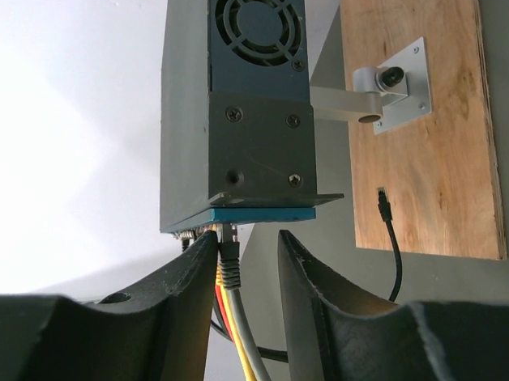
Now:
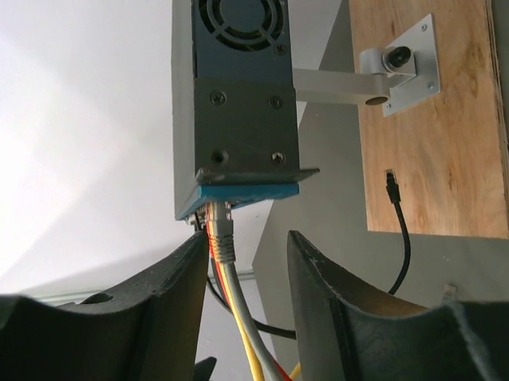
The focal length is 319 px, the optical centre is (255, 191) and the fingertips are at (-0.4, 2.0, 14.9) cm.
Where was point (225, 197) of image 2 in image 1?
[238, 220]
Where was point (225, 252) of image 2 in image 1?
[230, 277]
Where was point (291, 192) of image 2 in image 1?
[307, 216]
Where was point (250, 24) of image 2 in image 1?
[267, 38]
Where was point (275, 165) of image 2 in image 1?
[292, 187]
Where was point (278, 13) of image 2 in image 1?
[296, 28]
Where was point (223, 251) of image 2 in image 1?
[228, 275]
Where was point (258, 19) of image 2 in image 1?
[276, 33]
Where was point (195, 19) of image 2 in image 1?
[211, 30]
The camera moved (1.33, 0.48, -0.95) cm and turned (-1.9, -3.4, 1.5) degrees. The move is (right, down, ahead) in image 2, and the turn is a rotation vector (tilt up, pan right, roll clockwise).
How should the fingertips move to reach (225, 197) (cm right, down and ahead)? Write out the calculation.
Same point in image 1: (238, 220)
Lens distortion: small
Corrected for the turn = (238, 220) rotated by (1.9, 3.4, -1.5) degrees = (258, 210)
Shift in x = 258 - 225 = 33 px
Pixels from centre = 258 - 255 = 3 px
Depth = (focal length × move right - pixels from centre × move ahead) / shift = (319 × 1.33 - 3 × (-0.95)) / 33 = (424.27 - (-2.85)) / 33 = 427.12 / 33 = 12.9 cm
Right of the camera = (x - centre x) × depth / focal length = (225 - 255) × 12.9 / 319 = -1.2 cm
Down from the camera = (y - centre y) × depth / focal length = (197 - 191) × 12.9 / 319 = 0.2 cm
From the fingertips = (right, down, depth) - fingertips = (-1.2, 0.2, 12.9) - (-0.4, 2.0, 14.9) = (-0.8, -1.8, -2.0) cm
Between the fingers? no
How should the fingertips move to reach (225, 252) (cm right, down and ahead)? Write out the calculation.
Same point in image 1: (230, 277)
Lens distortion: small
Corrected for the turn = (230, 277) rotated by (1.9, 3.4, -1.5) degrees = (251, 266)
Shift in x = 251 - 225 = 26 px
Pixels from centre = 251 - 255 = -4 px
Depth = (focal length × move right - pixels from centre × move ahead) / shift = (319 × 1.33 - (-4) × (-0.95)) / 26 = (424.27 - 3.8) / 26 = 420.47 / 26 = 16.2 cm
Right of the camera = (x - centre x) × depth / focal length = (225 - 255) × 16.2 / 319 = -1.5 cm
Down from the camera = (y - centre y) × depth / focal length = (252 - 191) × 16.2 / 319 = 3.1 cm
From the fingertips = (right, down, depth) - fingertips = (-1.5, 3.1, 16.2) - (-0.4, 2.0, 14.9) = (-1.1, 1.1, 1.3) cm
Between the fingers? maybe
